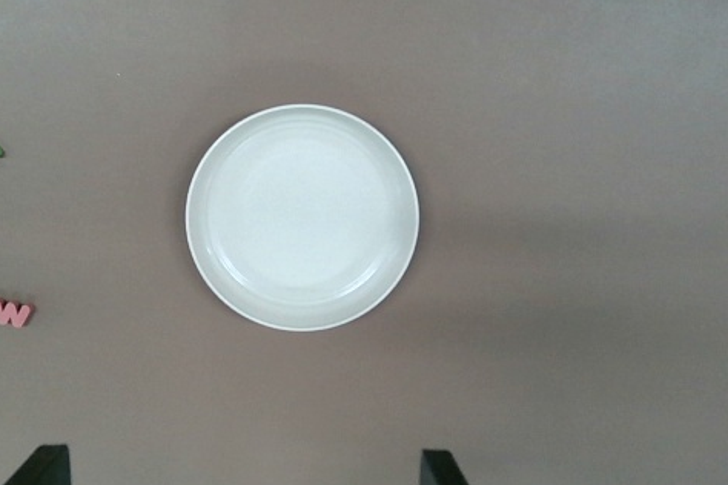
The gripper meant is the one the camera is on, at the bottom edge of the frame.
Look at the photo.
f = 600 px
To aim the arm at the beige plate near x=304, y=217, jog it 2.8 centimetres to the right and 4.3 centimetres up.
